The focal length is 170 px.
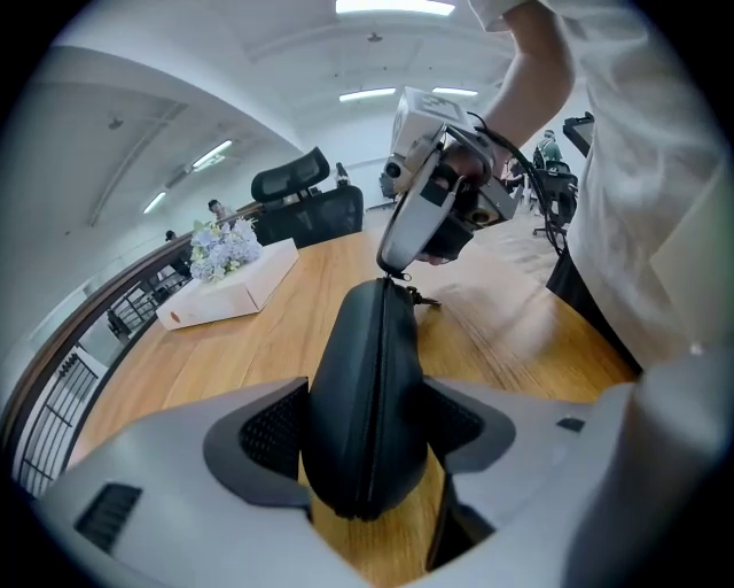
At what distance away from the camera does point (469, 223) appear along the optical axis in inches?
6.54

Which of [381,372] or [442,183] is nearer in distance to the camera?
[381,372]

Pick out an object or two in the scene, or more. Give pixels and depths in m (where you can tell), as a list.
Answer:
- black glasses case (371, 343)
- wooden table (265, 343): 0.198 m

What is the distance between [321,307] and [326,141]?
4926 mm

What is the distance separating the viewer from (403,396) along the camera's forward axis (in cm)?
9.0

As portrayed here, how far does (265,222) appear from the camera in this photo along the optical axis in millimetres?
715

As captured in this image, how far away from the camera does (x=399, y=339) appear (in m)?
0.114

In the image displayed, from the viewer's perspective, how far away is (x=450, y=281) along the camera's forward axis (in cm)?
22.4

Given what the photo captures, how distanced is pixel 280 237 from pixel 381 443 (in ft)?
2.729

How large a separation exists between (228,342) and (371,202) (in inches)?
184.84

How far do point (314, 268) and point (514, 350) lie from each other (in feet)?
1.173

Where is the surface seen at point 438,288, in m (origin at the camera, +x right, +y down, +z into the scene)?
(0.096, -0.006, 0.218)

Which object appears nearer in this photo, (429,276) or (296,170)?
(429,276)

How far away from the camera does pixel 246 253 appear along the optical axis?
0.972ft

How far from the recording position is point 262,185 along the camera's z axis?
59.3 centimetres

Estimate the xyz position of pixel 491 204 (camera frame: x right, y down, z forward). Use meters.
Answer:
(0.121, -0.085, 0.136)

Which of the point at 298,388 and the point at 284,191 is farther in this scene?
the point at 284,191

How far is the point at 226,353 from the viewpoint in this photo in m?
0.196
